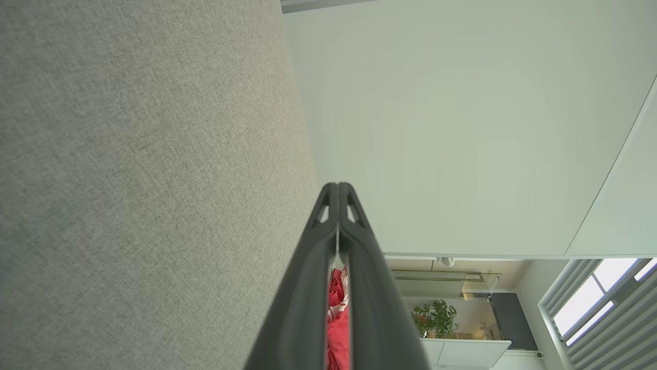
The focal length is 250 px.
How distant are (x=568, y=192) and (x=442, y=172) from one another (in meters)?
0.38

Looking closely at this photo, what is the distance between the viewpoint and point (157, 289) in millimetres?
144

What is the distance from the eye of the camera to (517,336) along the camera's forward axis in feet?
9.36

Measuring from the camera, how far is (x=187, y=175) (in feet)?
0.53

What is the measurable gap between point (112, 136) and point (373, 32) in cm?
63.8

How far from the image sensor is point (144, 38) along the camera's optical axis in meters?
0.13

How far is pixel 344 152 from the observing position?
2.717 ft

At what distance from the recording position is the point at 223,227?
0.634 feet

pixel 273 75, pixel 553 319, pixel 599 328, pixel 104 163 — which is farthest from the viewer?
pixel 553 319

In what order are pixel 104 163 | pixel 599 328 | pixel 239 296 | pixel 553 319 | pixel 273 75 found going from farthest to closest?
1. pixel 553 319
2. pixel 599 328
3. pixel 273 75
4. pixel 239 296
5. pixel 104 163

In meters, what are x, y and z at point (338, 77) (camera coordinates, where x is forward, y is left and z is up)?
(0.699, -0.023, 0.270)

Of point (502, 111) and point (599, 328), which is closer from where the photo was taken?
point (502, 111)

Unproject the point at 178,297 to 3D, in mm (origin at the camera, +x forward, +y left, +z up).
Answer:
(157, 98, -80)

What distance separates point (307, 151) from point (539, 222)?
860 millimetres

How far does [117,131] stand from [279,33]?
26.0 cm

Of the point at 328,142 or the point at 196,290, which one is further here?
the point at 328,142

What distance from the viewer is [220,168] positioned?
0.625 feet

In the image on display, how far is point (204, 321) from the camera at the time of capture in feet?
0.58

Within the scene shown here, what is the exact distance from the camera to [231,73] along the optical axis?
20.6cm

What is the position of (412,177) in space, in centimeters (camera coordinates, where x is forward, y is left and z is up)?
(83.0, -27.2, -0.8)

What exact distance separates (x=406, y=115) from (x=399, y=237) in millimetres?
501

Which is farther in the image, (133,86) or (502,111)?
(502,111)

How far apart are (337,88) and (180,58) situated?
597 mm
